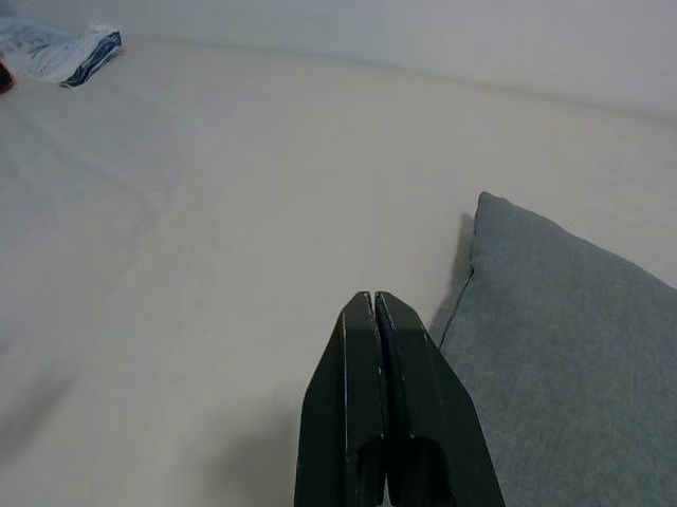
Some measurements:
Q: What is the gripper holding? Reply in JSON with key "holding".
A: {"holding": null}
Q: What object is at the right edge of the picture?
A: a pillow
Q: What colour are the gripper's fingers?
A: black
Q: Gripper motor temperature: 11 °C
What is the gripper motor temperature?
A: 11 °C
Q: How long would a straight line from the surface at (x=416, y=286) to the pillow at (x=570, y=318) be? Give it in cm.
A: 15.5cm
